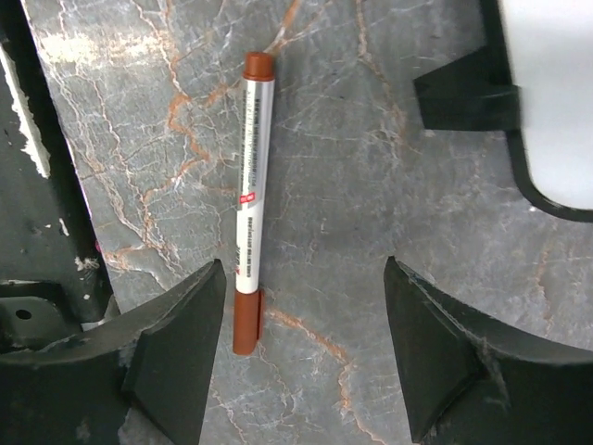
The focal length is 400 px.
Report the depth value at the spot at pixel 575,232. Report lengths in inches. 7.4 in
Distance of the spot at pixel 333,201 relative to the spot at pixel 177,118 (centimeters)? 6.9 cm
